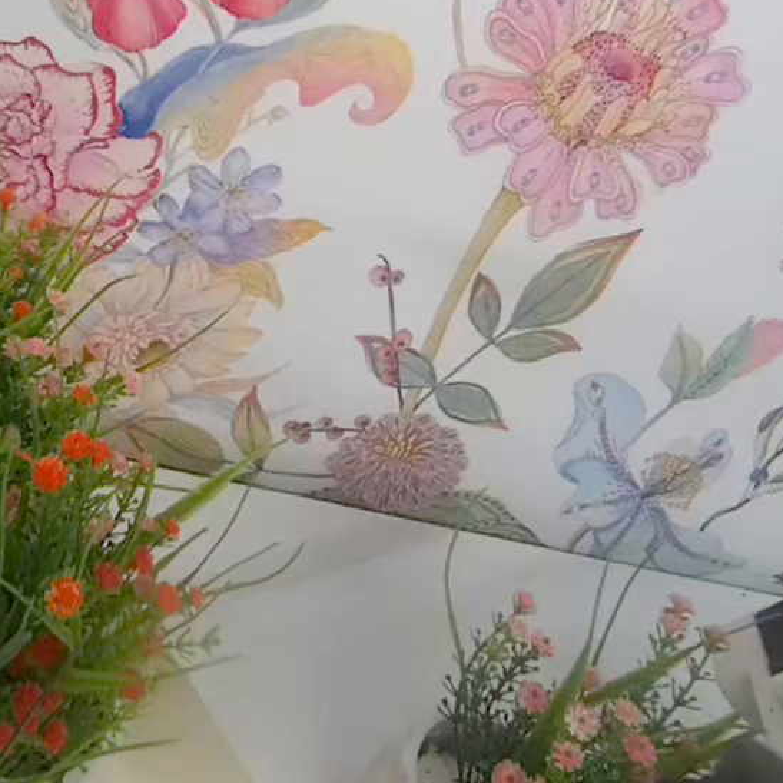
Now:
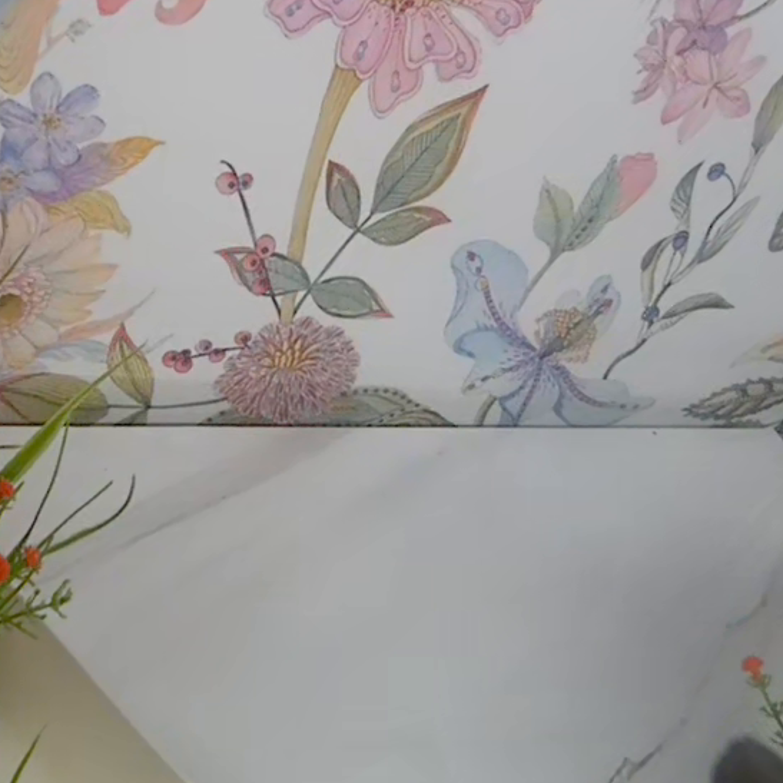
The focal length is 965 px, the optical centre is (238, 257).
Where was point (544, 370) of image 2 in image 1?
[644, 509]
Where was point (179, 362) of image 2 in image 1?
[298, 433]
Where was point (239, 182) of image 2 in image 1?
[391, 277]
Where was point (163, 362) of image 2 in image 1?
[283, 430]
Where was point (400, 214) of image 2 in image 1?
[534, 333]
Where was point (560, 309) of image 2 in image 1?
[670, 454]
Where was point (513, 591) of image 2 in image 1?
hidden
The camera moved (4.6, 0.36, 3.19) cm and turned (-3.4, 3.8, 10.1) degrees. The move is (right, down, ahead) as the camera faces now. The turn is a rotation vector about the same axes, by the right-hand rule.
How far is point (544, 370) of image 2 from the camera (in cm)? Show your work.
In image 1: (644, 509)
Lens distortion: small, but non-square pixels can throw off triangulation
Depth by eye ~ 63.8 cm
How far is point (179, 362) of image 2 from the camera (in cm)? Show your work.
In image 1: (298, 433)
Lens distortion: small, but non-square pixels can throw off triangulation
Depth by eye ~ 55.3 cm
